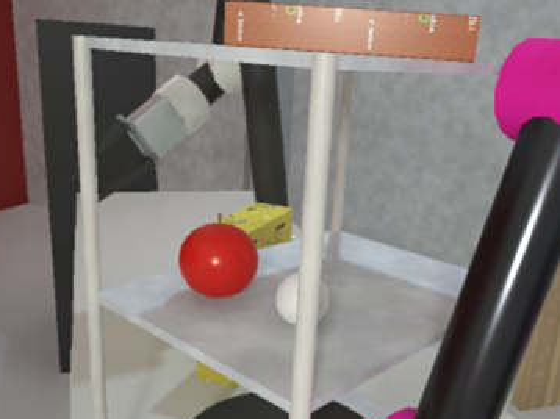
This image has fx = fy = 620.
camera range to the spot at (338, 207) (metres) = 0.7
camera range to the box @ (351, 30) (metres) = 0.4
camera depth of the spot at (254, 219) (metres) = 0.8
